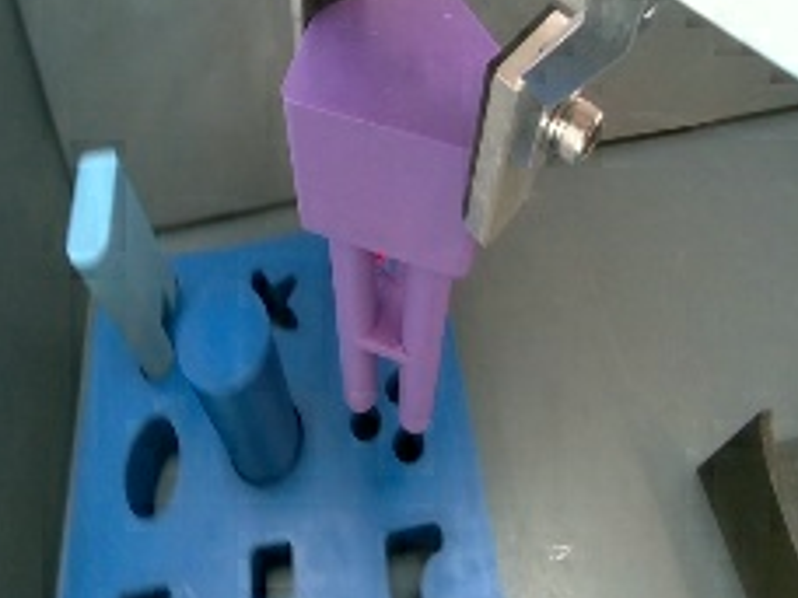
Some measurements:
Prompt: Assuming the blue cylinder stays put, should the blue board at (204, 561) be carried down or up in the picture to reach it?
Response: up

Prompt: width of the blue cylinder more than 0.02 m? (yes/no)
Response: yes

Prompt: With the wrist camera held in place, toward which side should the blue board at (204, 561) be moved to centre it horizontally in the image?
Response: right

